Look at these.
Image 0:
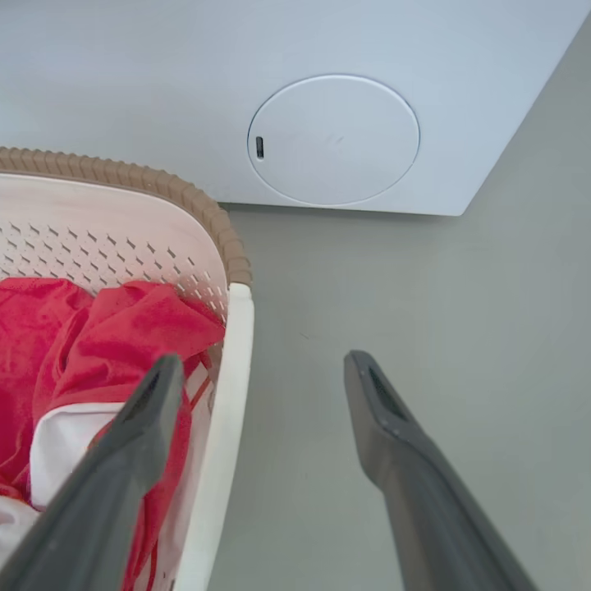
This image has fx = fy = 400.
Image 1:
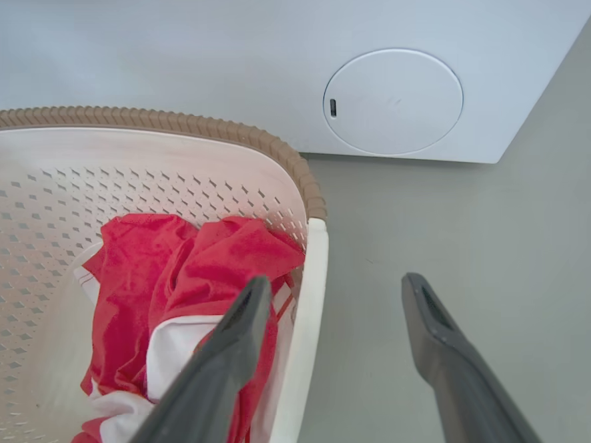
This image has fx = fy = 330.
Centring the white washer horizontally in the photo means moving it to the right.
